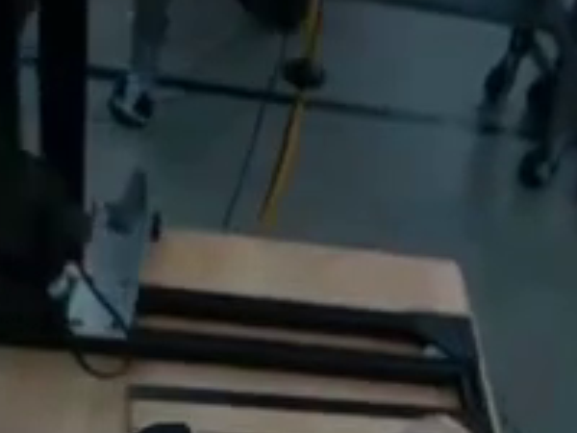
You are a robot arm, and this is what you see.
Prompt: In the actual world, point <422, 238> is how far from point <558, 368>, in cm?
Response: roughly 51.6 cm

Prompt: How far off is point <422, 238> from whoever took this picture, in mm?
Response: roughly 2375 mm

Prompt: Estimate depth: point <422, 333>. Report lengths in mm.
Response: roughly 824 mm

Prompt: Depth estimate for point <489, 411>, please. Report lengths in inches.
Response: roughly 29.6 in

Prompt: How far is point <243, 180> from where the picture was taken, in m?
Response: roughly 2.477 m

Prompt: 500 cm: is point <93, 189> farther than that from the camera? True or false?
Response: false

